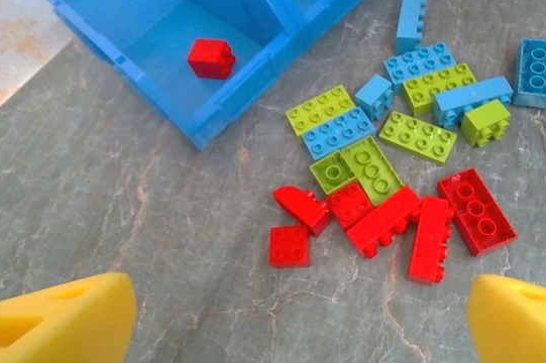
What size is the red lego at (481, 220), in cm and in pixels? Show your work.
Physical size ≈ 6.4 cm
Edges: (455, 174), (496, 247)
Apparent size = √((496 − 455)² + (247 − 174)²) = 84 px
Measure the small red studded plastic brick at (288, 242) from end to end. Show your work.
Physical size ≈ 3.3 cm
Edges: (288, 227), (290, 267)
Apparent size = √((290 − 288)² + (267 − 227)²) = 40 px
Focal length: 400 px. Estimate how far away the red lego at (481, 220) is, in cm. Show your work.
Depth = focal length × physical size ÷ apparent size = 400 × 6.4 ÷ 84 = 30.5 cm
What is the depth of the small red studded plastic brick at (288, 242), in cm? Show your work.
Depth = focal length × physical size ÷ apparent size = 400 × 3.3 ÷ 40 = 33.0 cm
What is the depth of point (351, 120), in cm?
37.6
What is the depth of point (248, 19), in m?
0.441
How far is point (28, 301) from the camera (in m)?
0.074
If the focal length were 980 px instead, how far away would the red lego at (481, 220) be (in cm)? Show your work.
Depth = focal length × physical size ÷ apparent size = 980 × 6.4 ÷ 84 = 74.7 cm
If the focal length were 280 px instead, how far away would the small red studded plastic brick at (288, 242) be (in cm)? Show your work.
Depth = focal length × physical size ÷ apparent size = 280 × 3.3 ÷ 40 = 23.1 cm
